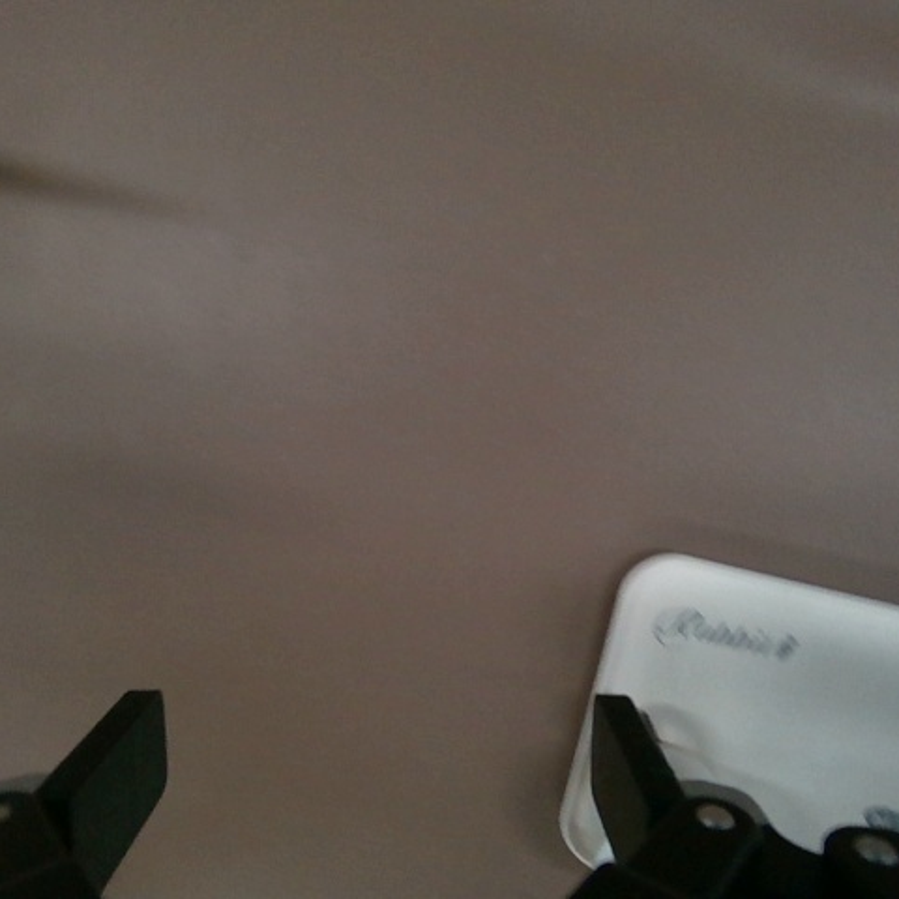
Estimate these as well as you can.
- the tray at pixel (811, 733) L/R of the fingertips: Right
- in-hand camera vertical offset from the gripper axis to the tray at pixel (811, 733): 0.14 m down
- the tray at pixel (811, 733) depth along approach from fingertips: 0.29 m
